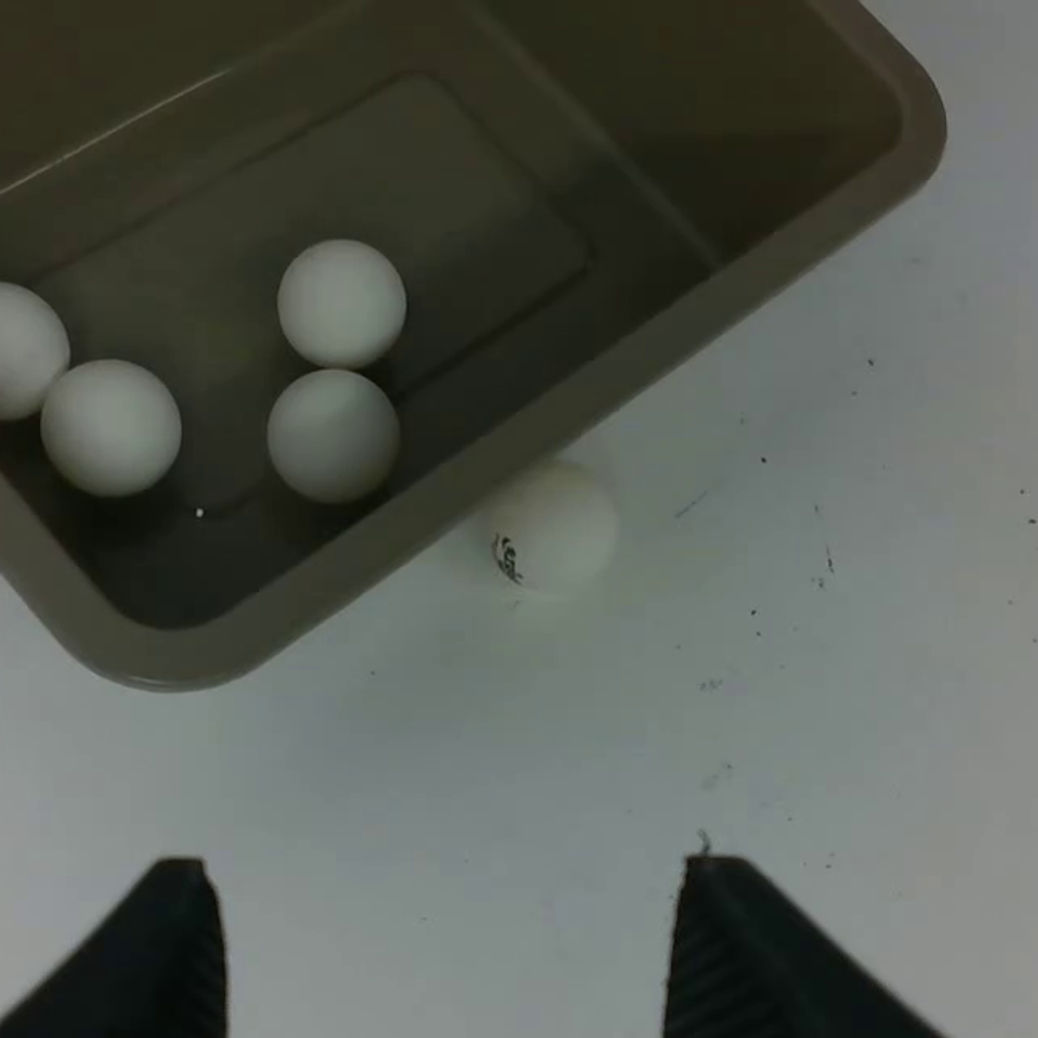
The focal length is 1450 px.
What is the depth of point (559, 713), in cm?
44.2
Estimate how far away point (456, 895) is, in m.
0.415
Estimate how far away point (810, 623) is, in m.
0.469
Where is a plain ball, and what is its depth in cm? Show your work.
Location: (110, 412)
Edges: (41, 428), (181, 428)
Span in pixels = 181 - 41 = 140 px
Physical span ~ 4.0 cm
Distance = focal length * physical span / span in pixels = 1450 * 4.0 / 140 = 41.4 cm
